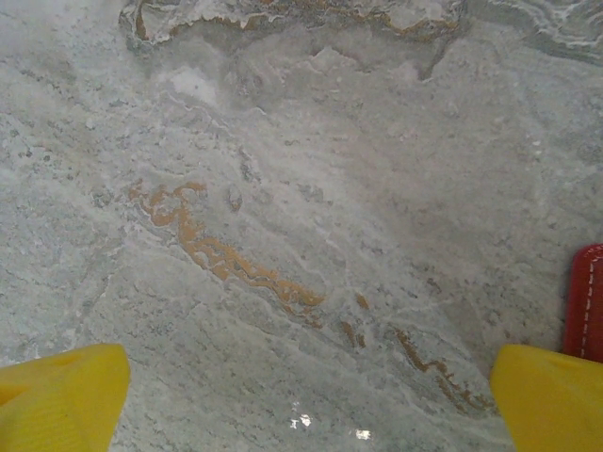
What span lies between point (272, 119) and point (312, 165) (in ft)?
0.061

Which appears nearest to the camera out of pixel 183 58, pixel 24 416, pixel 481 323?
pixel 24 416

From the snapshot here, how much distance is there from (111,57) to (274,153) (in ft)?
0.222

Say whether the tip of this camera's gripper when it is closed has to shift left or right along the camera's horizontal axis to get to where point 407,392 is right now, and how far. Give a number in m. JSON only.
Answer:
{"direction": "right", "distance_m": 0.026}

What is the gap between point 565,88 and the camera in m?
0.090

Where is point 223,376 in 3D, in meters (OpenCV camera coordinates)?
(-0.025, 0.045, 0.111)

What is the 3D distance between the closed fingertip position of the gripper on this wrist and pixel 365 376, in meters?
0.018

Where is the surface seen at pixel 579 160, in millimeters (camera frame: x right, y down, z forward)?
(67, -16, 89)

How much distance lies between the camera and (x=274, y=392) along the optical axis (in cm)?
10.7

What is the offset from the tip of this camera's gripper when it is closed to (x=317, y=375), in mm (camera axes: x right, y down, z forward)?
(2, 7, 11)

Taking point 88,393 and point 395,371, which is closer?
point 88,393

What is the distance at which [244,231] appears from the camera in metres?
0.110

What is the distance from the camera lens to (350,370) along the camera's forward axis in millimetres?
102

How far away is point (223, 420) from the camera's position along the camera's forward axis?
111mm

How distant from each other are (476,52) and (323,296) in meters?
0.076

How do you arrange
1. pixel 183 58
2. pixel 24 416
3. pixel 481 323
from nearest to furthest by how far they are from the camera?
pixel 24 416 < pixel 481 323 < pixel 183 58

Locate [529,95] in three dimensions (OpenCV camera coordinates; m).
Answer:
(0.056, -0.033, 0.092)

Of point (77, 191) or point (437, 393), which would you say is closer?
point (437, 393)

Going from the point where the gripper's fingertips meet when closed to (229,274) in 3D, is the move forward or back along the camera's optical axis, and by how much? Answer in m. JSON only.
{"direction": "forward", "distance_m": 0.018}

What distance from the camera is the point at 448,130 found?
3.80 inches

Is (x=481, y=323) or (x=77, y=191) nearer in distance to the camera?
(x=481, y=323)

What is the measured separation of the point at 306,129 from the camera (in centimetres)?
10.6

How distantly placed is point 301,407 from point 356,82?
0.306 ft

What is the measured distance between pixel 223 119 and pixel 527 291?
0.316 feet

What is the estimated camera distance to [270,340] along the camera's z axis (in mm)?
108

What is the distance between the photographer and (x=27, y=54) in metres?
0.131

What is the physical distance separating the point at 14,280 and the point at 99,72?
0.262 feet
